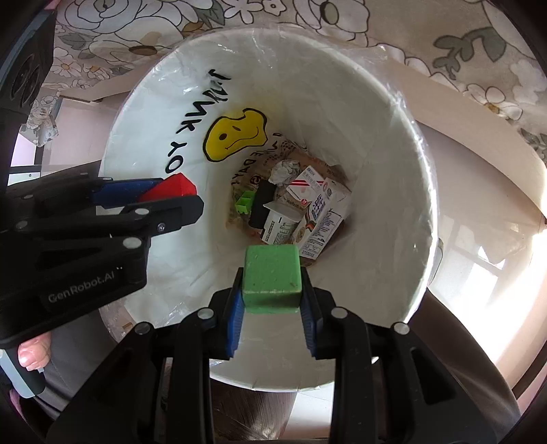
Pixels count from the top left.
If the green cube at (x=272, y=278) marks the destination, how far should the red block at (x=175, y=185) travel left/right, up/down and forward/back as the camera sees it? In cm, please.
Right by 6.1 cm, down by 5.0 cm, back by 2.4 cm
Is the green cube at (x=272, y=278) thinner than 5.6 cm across?
Yes
